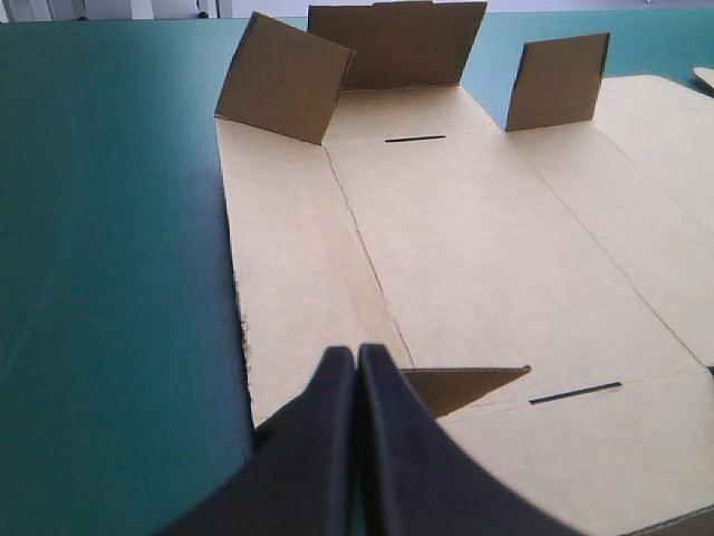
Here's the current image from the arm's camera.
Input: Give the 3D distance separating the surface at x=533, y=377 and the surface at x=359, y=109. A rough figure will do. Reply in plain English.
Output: As the crow flies, the surface at x=533, y=377 to the surface at x=359, y=109 is 31 centimeters.
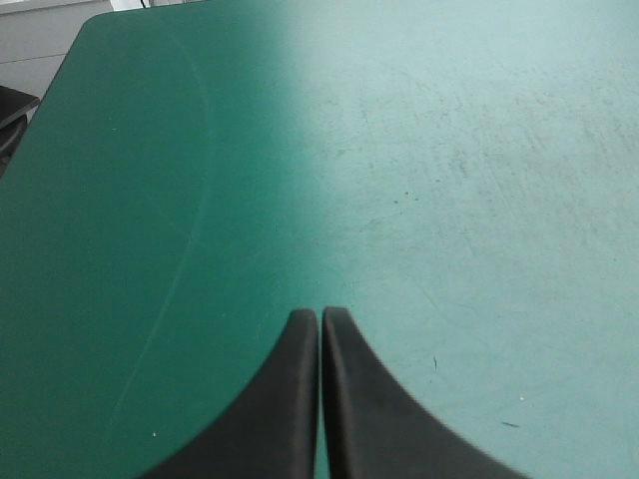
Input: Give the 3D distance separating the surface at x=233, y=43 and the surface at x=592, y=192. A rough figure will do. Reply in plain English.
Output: As the crow flies, the surface at x=233, y=43 to the surface at x=592, y=192 is 42 centimeters.
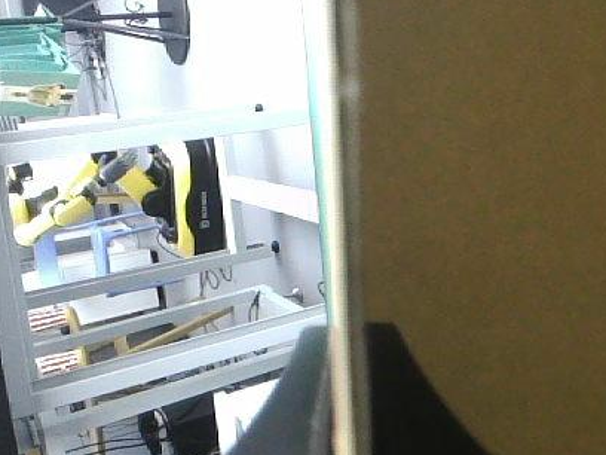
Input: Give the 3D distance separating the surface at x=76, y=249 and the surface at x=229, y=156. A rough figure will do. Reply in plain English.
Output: As the crow flies, the surface at x=76, y=249 to the surface at x=229, y=156 is 166 centimeters.
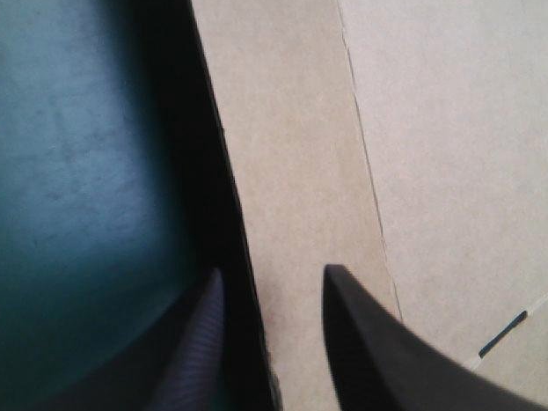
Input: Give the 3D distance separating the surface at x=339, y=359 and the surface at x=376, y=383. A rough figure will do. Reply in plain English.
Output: As the crow flies, the surface at x=339, y=359 to the surface at x=376, y=383 is 3 centimeters.
